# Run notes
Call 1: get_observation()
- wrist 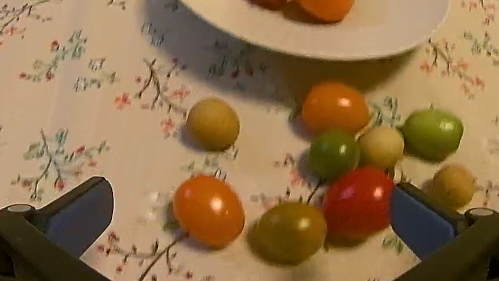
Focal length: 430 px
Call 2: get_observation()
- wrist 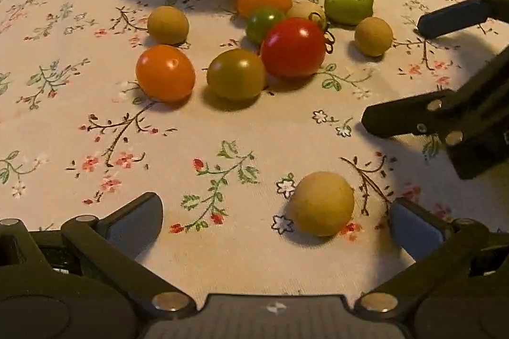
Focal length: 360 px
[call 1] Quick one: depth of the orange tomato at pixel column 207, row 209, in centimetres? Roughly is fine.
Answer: Estimated at 19 cm.
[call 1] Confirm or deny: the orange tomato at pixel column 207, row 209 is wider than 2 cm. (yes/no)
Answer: yes
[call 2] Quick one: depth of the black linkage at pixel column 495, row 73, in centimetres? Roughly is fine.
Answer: Maybe 13 cm.
